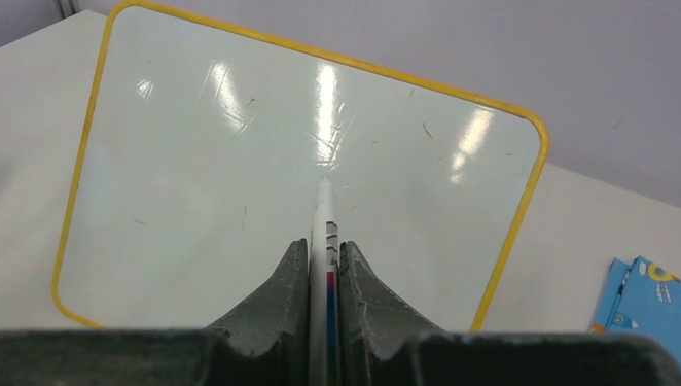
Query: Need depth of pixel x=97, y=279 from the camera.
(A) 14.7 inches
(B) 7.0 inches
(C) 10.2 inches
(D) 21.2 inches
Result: (A) 14.7 inches
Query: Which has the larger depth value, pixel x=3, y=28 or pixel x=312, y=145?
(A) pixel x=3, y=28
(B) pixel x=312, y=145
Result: (A) pixel x=3, y=28
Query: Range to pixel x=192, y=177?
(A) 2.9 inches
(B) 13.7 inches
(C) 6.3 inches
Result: (B) 13.7 inches
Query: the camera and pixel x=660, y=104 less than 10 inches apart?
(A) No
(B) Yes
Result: (A) No
